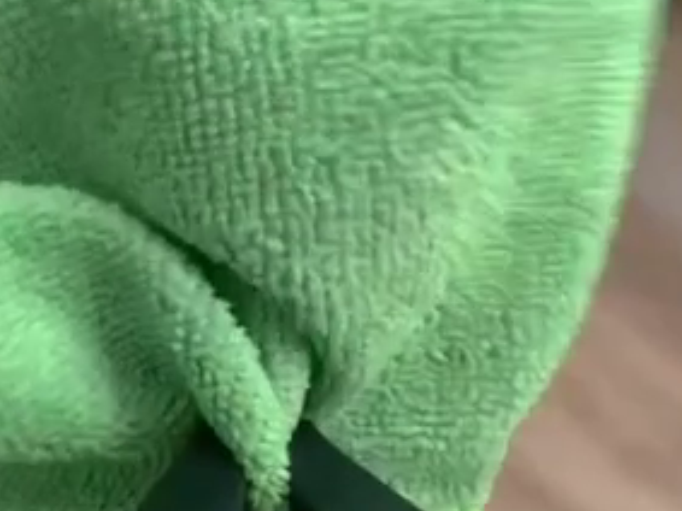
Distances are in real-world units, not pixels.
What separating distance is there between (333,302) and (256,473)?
2.7cm

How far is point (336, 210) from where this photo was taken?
0.344ft

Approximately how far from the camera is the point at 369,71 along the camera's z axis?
104mm

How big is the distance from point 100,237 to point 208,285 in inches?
0.64

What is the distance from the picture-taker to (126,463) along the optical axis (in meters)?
0.107

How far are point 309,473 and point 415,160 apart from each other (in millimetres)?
44

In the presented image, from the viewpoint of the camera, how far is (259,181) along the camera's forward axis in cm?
10.2

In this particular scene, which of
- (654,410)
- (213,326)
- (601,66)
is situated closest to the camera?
(213,326)

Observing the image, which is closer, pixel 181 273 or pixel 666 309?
pixel 181 273

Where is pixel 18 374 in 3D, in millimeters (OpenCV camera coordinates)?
(-44, 16, 101)

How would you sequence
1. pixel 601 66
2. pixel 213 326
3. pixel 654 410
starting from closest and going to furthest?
pixel 213 326, pixel 601 66, pixel 654 410

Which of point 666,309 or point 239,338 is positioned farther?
point 666,309

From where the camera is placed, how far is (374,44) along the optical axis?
10.4 centimetres

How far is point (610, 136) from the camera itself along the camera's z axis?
0.123 m

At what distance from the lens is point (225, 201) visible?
102mm

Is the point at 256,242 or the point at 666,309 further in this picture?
the point at 666,309

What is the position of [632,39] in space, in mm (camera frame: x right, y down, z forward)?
(39, -30, 121)

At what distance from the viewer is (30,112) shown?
10.6 centimetres

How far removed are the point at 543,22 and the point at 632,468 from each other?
0.270 ft

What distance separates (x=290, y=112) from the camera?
0.333 feet

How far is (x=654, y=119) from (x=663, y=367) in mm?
44

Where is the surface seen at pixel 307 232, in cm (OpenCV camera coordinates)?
(-0.5, -0.3, 10.4)

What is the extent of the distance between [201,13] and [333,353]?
47mm
